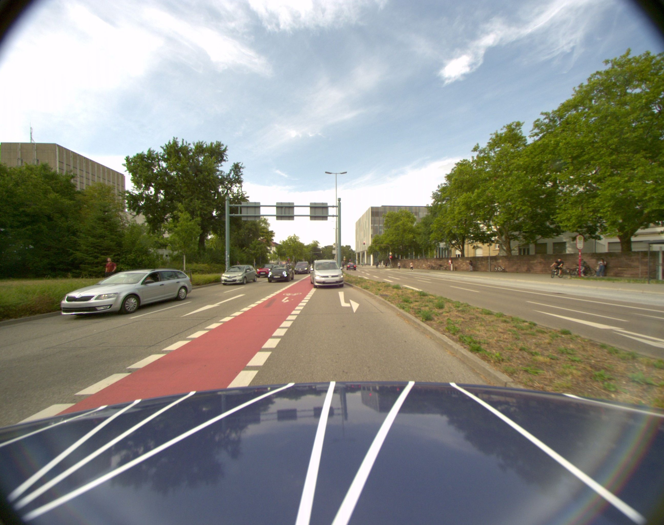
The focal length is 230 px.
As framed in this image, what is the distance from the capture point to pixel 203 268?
1107 inches

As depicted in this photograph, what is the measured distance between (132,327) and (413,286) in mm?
14573

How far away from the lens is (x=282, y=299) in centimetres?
1086

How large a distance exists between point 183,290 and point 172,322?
4179 millimetres

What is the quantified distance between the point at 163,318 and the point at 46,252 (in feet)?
76.0

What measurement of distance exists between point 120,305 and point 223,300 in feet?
13.3

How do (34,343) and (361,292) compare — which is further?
(361,292)

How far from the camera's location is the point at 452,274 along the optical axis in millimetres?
30655

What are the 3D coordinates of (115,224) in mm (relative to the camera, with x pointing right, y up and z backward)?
(-20790, 3839, -22283)

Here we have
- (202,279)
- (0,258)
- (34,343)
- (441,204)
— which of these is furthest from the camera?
(441,204)

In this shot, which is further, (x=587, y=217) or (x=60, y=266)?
(x=587, y=217)

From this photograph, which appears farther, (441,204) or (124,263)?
(441,204)

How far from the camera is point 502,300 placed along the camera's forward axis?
1007 centimetres

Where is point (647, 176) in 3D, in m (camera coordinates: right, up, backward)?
(19.78, 5.56, -14.69)

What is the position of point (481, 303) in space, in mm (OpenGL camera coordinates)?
(5769, -1496, -9097)

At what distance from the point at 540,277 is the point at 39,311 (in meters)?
32.3

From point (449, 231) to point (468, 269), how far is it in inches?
263

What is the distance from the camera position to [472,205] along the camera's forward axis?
82.7 ft

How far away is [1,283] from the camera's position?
640 inches

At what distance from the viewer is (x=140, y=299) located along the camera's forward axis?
8.20 metres

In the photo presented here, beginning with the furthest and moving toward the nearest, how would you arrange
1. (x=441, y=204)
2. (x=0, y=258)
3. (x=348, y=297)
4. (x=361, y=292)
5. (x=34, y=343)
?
(x=441, y=204) > (x=0, y=258) > (x=361, y=292) > (x=348, y=297) > (x=34, y=343)

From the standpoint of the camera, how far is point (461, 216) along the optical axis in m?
26.2

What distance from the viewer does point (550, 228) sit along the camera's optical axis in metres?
29.4
